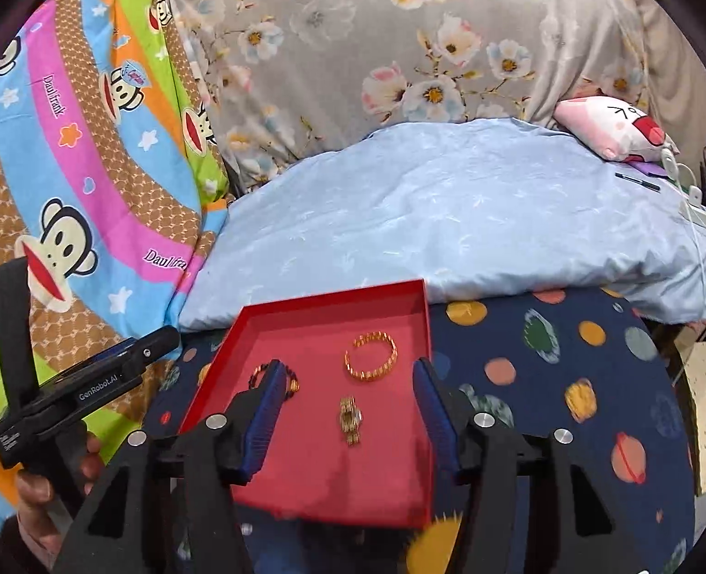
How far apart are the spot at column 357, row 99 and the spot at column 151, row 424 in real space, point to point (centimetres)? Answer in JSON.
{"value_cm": 105.8}
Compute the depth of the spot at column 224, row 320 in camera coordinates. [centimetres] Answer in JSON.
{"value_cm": 39.4}
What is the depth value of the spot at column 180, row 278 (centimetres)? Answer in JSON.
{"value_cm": 48.6}
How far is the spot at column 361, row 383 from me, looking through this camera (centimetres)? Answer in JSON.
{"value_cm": 27.7}
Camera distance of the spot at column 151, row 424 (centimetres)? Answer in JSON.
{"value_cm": 29.9}
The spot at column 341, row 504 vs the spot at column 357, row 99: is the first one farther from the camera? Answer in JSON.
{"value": false}
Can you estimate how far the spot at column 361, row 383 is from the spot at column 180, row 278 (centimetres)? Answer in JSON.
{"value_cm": 42.1}
